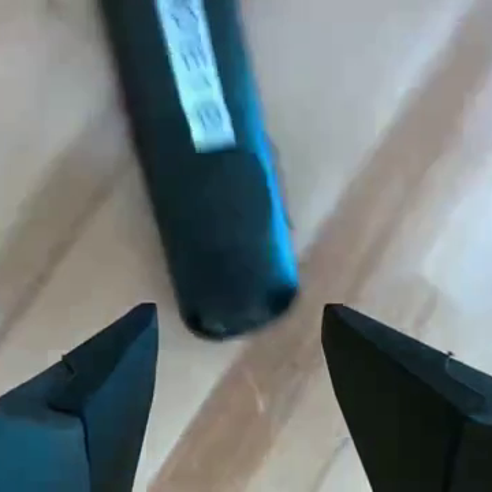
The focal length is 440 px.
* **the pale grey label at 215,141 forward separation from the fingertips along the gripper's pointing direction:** 1.4 inches.
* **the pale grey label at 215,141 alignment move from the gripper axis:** 0.3 inches left and 1.6 inches up.
